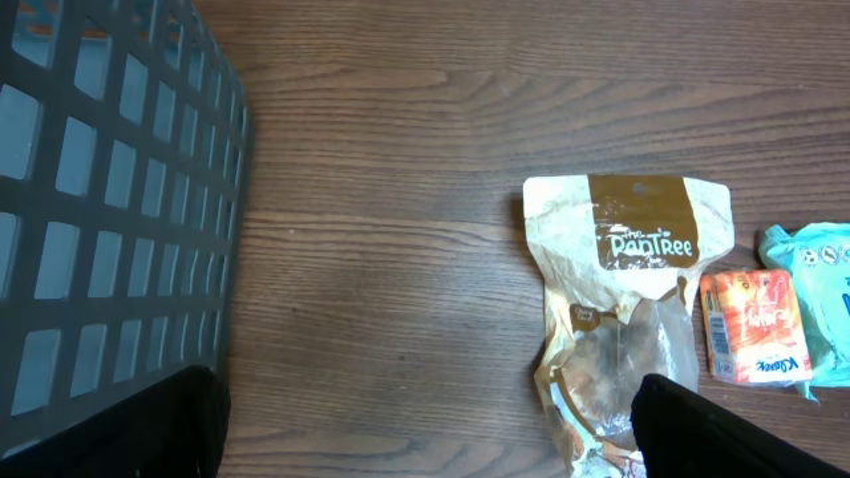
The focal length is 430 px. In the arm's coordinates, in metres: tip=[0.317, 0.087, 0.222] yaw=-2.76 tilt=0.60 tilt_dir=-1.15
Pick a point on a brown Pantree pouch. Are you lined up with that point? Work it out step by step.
Brown Pantree pouch: pixel (627, 233)
Spot straight below the gripper: (434, 330)
Gap right in the picture ≈ 0.123 m
Gap up in the picture ≈ 0.065 m
Picture right, in the arm's axes = (cos(yaw), sin(yaw)) = (cos(-2.76), sin(-2.76)) = (-0.928, -0.372)
Picture up, in the arm's axes = (-sin(yaw), cos(yaw)) = (0.372, -0.928)
Move = gap right · picture right + gap up · picture up = 0.123 · (-0.928, -0.372) + 0.065 · (0.372, -0.928) = (-0.090, -0.106) m
Goal = tip + move = (0.317, 0.087) + (-0.090, -0.106) = (0.227, -0.019) m
Length of the move = √((-0.090)² + (-0.106)²) = 0.139 m
Lined up (within 0.02 m)? 0.139 ≥ 0.02, so no
